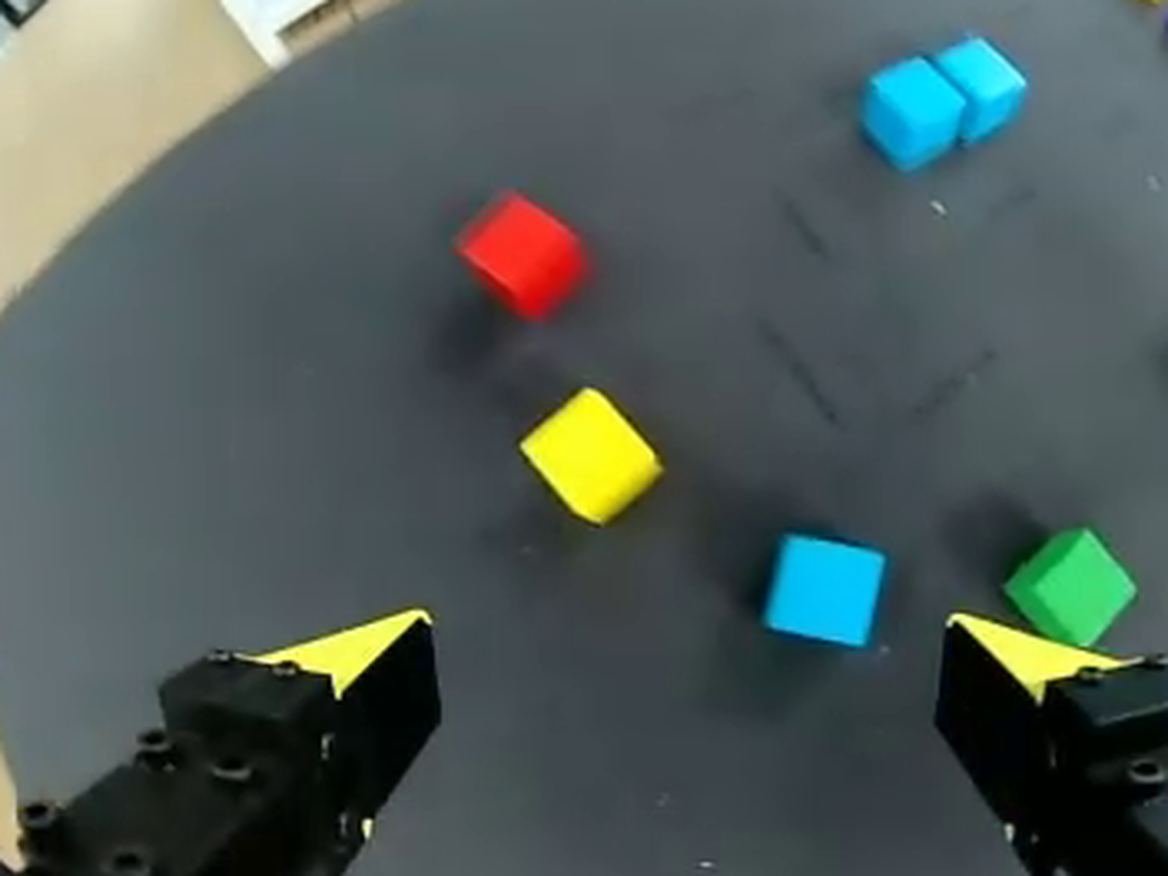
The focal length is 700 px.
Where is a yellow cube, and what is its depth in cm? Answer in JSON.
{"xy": [592, 456], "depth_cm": 22.1}
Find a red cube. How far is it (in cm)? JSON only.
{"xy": [515, 247], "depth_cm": 24.7}
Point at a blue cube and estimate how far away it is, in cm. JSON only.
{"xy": [827, 585], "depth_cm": 20.4}
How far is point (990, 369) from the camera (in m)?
0.252
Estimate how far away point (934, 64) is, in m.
0.269
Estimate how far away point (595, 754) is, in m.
0.217
